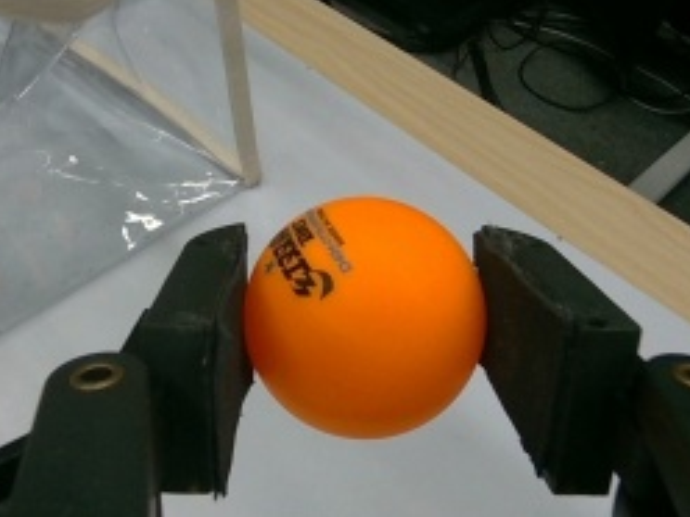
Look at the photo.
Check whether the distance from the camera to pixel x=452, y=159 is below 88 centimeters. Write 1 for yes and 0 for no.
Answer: 1
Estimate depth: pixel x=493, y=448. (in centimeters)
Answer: Around 25.3 centimeters.
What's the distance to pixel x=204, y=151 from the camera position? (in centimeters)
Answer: Around 33.9 centimeters.
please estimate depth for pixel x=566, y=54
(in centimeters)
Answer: Around 167.2 centimeters.
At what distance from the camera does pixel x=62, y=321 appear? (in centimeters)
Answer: Around 26.2 centimeters.
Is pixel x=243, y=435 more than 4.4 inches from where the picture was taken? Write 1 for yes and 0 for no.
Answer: 1
